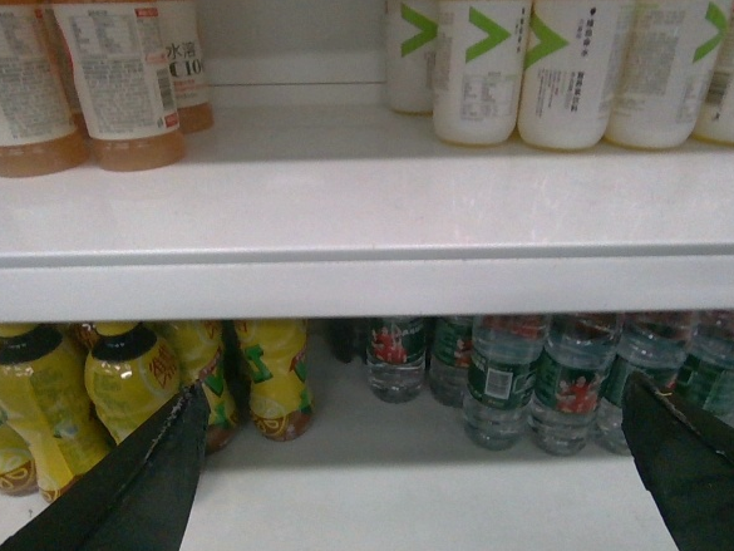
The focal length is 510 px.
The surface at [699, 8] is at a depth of 12.9 inches.
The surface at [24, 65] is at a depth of 12.7 inches.
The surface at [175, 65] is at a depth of 16.6 inches.
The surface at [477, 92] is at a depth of 14.4 inches.
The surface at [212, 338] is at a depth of 17.5 inches.
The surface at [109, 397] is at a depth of 14.5 inches.
